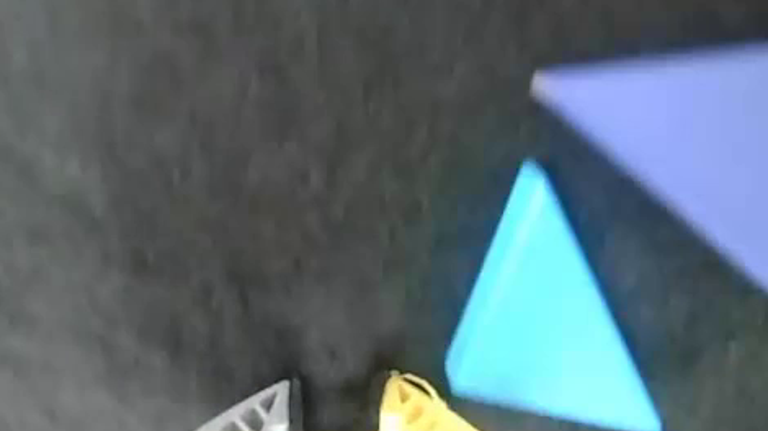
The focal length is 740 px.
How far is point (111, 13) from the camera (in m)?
0.104
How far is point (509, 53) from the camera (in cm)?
10.6
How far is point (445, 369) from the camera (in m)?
0.130
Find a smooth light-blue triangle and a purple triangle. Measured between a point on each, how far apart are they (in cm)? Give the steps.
Smooth light-blue triangle: at (541, 317), depth ≈ 12.0 cm
Purple triangle: at (744, 151), depth ≈ 10.6 cm
Offset across the image ≈ 3.5 cm
Depth offset = 12.0 − 10.6 = 1.4 cm
Distance = √(offset across the image² + depth offset²) = √(3.5² + 1.4²) = 3.8 cm
